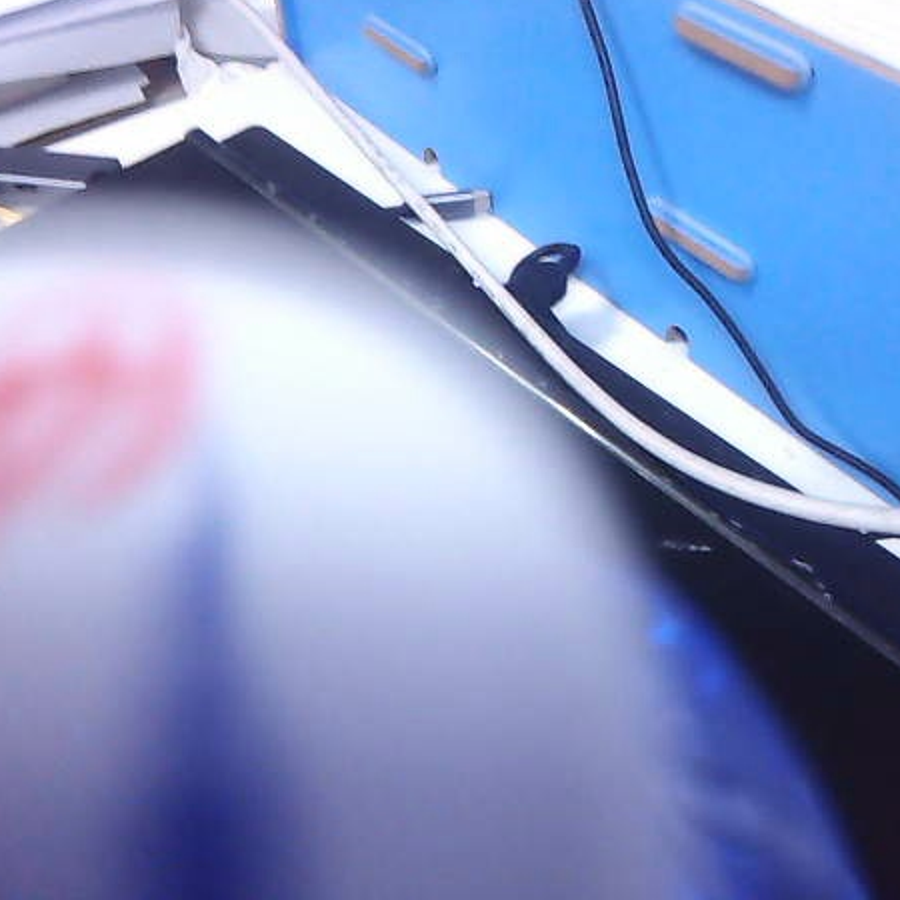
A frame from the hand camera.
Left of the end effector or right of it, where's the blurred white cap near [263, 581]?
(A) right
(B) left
B

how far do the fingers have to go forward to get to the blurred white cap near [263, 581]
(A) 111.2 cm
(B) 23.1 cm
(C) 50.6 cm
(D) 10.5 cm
D

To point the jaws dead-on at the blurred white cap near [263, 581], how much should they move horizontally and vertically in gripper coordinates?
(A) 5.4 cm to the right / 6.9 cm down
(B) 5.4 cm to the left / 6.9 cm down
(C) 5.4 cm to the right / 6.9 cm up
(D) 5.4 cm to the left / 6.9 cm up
B

